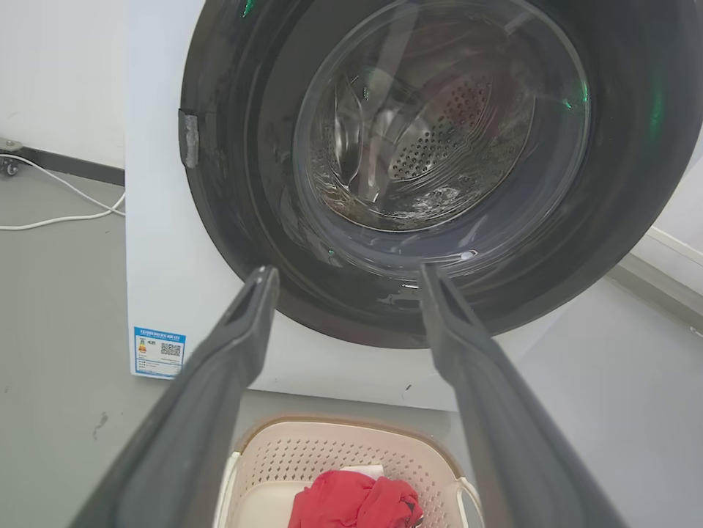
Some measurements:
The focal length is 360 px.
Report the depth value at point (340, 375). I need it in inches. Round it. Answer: About 24 inches
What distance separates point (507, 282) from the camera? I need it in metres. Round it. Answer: About 0.46 metres
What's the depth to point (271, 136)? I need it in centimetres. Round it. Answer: About 34 centimetres
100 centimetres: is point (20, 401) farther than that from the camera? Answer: No
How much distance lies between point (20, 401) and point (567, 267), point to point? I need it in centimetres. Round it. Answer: About 80 centimetres
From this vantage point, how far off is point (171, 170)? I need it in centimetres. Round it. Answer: About 37 centimetres
